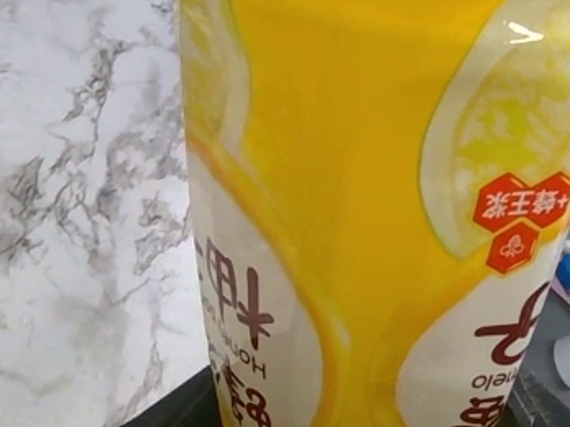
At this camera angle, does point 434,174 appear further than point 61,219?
No

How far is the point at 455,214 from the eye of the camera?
0.085 metres

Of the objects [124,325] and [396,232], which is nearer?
[396,232]

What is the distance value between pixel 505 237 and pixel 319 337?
2.9cm

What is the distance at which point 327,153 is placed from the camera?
0.275ft

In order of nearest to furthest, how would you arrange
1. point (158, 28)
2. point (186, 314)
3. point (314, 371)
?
point (314, 371) → point (186, 314) → point (158, 28)

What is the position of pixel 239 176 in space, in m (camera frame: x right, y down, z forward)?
(-0.005, -0.004, 0.090)

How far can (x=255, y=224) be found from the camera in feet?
0.303

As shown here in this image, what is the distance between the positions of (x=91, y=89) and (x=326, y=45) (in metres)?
0.524

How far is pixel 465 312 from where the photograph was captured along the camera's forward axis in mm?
94

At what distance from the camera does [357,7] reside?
0.246ft

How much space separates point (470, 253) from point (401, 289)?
0.010 metres

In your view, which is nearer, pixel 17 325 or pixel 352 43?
pixel 352 43

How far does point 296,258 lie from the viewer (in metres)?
0.092

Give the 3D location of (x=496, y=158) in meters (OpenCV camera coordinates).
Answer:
(0.025, -0.006, 0.082)

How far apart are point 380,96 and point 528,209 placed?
2.4 centimetres

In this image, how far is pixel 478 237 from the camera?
0.087m

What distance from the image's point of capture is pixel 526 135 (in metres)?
0.081

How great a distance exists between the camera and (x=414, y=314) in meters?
0.093

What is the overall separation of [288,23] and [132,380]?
0.444 metres

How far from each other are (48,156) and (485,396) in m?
0.467

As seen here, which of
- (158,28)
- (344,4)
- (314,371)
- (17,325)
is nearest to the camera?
(344,4)

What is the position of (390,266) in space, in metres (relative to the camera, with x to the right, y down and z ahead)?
(0.013, 0.007, 0.090)
